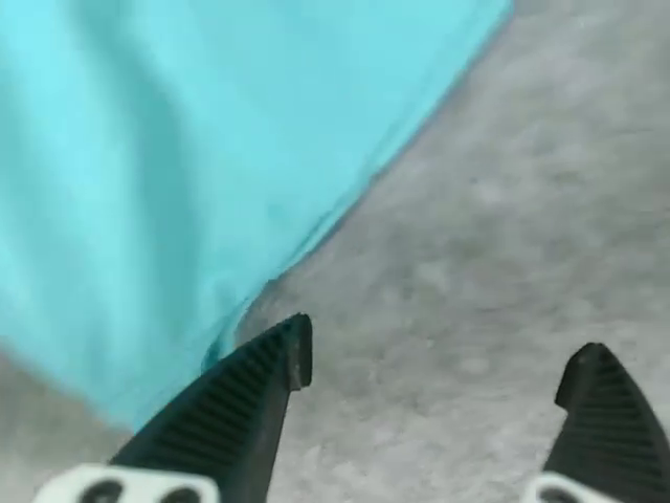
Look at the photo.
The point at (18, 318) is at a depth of 17 centimeters.
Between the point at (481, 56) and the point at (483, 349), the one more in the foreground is the point at (481, 56).
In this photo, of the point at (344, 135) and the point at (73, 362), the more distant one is the point at (73, 362).
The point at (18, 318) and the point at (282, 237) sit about 10 centimeters from each other.
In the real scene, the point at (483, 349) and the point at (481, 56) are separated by 10 centimeters, point to point.
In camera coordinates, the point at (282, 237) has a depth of 16 centimeters.
